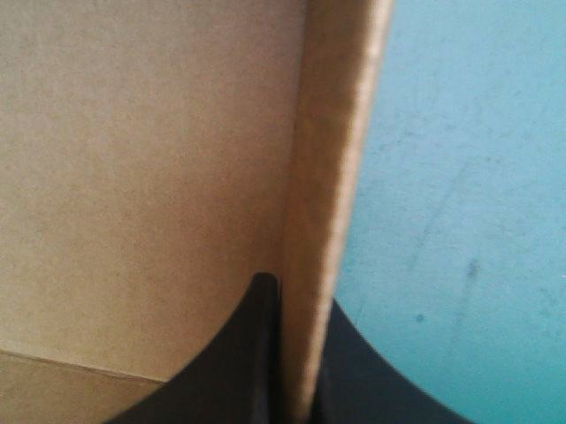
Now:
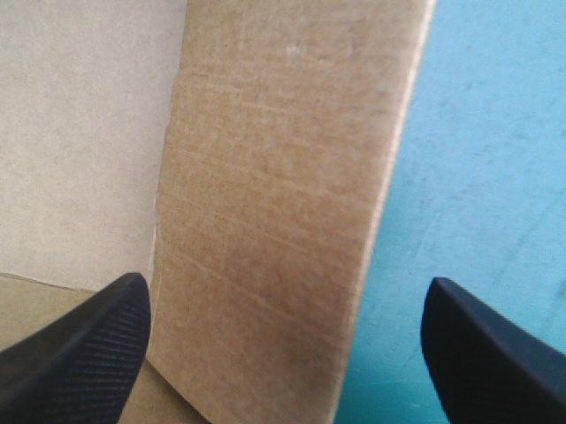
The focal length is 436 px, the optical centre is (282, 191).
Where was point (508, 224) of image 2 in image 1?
[412, 214]
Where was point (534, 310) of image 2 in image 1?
[448, 291]
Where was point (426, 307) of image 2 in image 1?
on the gripper
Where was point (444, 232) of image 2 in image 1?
[357, 229]
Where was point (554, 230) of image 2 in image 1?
[454, 215]
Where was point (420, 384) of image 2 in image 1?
hidden
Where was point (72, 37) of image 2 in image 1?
out of view
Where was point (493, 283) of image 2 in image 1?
[408, 270]
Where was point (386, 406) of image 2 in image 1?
hidden
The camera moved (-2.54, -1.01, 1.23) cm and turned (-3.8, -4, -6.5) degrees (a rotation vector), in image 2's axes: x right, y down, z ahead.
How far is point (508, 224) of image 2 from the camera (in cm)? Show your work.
Match in image 1: (412, 214)
Lens distortion: small
With the camera's turn undone = (412, 214) rotated by (3.8, 4, 6.5) degrees = (444, 202)
Shift in x = 444 − 508 = -64 px
Pixels from centre = 444 − 282 = 162 px
Depth = (focal length × move right − pixels from centre × move ahead) ÷ shift = (436 × (-2.54) − 162 × 1.23) ÷ (-64) = (-1107.44 − 199.26) ÷ (-64) = -1306.7 ÷ (-64) = 20.4 cm
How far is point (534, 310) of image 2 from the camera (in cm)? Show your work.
Match in image 1: (448, 291)
Lens distortion: small
With the camera's turn undone = (448, 291) rotated by (3.8, 4, 6.5) degrees = (470, 283)
Shift in x = 470 − 534 = -64 px
Pixels from centre = 470 − 282 = 188 px
Depth = (focal length × move right − pixels from centre × move ahead) ÷ shift = (436 × (-2.54) − 188 × 1.23) ÷ (-64) = (-1107.44 − 231.24) ÷ (-64) = -1338.68 ÷ (-64) = 20.9 cm
